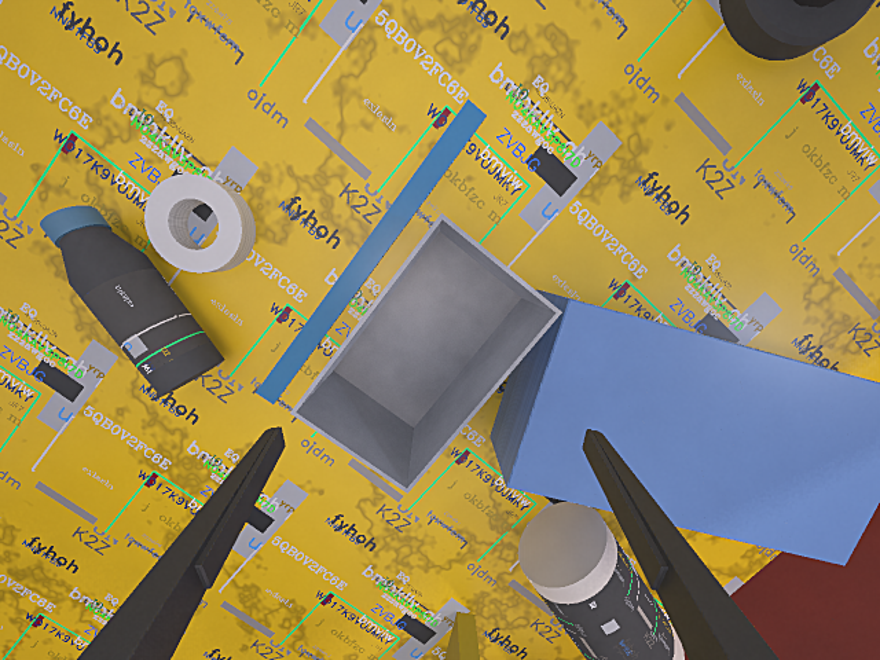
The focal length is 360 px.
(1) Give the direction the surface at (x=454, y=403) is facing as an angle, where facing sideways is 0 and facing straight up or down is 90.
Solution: 0 deg
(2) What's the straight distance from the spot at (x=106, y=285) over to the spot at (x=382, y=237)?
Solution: 0.168 m
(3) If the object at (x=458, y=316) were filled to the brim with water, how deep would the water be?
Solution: 0.076 m
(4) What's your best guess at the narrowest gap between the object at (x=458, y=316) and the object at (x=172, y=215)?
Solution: 0.093 m
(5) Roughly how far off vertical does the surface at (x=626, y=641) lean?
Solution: 84 deg
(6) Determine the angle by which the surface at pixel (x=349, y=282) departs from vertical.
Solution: 89 deg
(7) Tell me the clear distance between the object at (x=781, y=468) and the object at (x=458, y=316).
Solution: 0.006 m
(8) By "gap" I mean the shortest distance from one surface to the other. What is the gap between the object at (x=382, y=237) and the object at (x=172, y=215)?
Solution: 0.059 m
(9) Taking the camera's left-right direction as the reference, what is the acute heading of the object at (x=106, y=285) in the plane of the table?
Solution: 59 deg
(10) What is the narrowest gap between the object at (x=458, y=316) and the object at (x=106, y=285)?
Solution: 0.069 m
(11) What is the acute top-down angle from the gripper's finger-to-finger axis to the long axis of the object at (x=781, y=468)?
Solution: 14 deg
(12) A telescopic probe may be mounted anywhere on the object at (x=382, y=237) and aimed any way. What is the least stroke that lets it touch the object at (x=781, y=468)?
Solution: 0.101 m
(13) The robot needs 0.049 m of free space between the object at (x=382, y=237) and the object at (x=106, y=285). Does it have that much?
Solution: no
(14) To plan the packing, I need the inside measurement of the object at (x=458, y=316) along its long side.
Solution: 0.128 m
